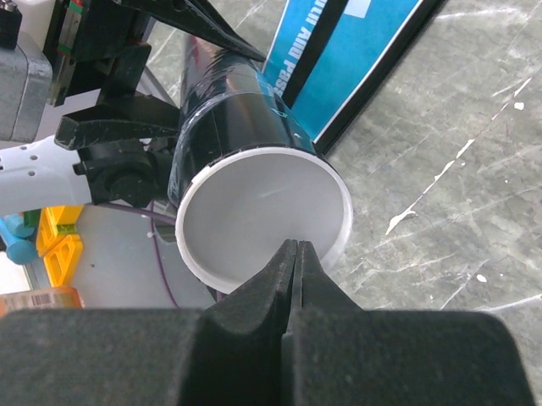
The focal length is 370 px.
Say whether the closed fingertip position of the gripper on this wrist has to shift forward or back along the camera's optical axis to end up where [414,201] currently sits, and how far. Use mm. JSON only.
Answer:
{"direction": "forward", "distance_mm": 175}

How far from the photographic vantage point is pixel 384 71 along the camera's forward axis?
1.119 ft

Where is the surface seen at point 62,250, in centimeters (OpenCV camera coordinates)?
(-39.5, 9.1, 74.3)

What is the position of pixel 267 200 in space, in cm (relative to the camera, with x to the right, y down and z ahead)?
(-0.1, -0.1, 14.3)

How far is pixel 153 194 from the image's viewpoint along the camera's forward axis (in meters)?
0.449

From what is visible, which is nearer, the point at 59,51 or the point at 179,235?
the point at 179,235

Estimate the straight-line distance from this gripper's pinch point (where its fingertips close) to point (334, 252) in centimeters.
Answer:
1.6

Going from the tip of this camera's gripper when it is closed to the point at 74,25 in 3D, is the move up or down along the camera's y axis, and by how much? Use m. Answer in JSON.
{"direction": "up", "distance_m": 0.111}

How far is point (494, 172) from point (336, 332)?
30.8 centimetres

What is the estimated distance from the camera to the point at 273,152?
129mm

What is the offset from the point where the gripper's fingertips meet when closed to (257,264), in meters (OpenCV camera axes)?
(-0.016, 0.007, 0.002)

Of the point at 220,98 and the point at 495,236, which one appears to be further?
the point at 495,236

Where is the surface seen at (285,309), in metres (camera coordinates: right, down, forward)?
(0.003, 0.023, 0.081)

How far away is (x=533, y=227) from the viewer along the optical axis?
26.2 cm

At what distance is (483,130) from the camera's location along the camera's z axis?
0.945ft

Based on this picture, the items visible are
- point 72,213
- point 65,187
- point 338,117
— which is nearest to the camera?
point 338,117

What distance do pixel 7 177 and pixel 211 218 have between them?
0.316 metres

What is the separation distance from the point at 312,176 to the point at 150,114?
18.7 cm

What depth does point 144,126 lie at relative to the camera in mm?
268

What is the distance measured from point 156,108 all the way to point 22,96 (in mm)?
130

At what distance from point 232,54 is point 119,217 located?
46.2 centimetres

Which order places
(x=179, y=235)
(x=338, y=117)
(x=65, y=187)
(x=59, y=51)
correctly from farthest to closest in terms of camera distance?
(x=65, y=187) → (x=338, y=117) → (x=59, y=51) → (x=179, y=235)

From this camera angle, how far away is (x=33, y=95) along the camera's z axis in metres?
0.170

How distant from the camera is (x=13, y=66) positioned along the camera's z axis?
0.524 ft

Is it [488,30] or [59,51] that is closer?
[59,51]

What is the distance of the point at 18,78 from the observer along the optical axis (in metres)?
0.162

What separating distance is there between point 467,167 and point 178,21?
0.807 feet
